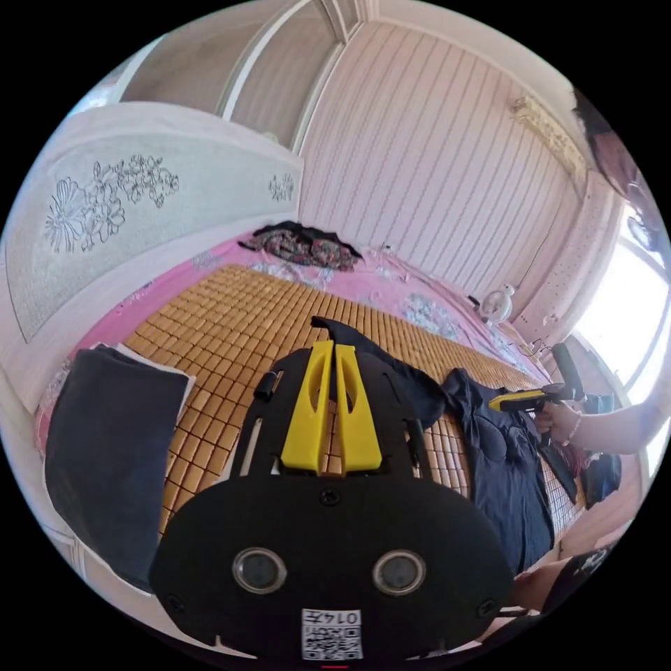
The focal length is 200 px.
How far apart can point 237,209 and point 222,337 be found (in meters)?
0.799

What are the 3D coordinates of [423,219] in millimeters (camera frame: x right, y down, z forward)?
(745, -1066, 1413)

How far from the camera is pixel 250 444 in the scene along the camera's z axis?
0.209 ft

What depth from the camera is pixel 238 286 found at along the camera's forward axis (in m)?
0.640

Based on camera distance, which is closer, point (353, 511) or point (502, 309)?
point (353, 511)

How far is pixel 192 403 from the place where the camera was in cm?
31.2

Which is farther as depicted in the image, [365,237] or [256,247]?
[365,237]

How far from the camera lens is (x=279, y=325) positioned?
22.10 inches

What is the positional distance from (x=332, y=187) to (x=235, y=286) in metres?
1.351

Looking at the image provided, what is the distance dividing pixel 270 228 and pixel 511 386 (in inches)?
62.26

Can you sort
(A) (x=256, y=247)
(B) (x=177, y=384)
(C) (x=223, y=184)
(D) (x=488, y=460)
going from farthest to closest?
(A) (x=256, y=247) → (C) (x=223, y=184) → (D) (x=488, y=460) → (B) (x=177, y=384)

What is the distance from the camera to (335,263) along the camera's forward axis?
3.264 ft

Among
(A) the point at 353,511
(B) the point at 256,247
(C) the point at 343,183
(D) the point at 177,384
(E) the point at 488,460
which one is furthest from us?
(C) the point at 343,183

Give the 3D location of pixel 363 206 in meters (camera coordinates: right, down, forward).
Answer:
(0.220, -1.152, 1.431)

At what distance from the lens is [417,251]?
5.313ft

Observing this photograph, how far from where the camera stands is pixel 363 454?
0.063m

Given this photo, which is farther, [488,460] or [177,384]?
[488,460]

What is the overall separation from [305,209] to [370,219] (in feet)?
1.888

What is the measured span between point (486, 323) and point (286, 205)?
1.789m

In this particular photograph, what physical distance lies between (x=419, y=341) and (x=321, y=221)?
142.2 cm

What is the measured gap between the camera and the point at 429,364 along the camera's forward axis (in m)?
0.655

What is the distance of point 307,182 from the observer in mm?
1337

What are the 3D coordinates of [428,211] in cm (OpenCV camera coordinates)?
(77.3, -112.0, 136.1)
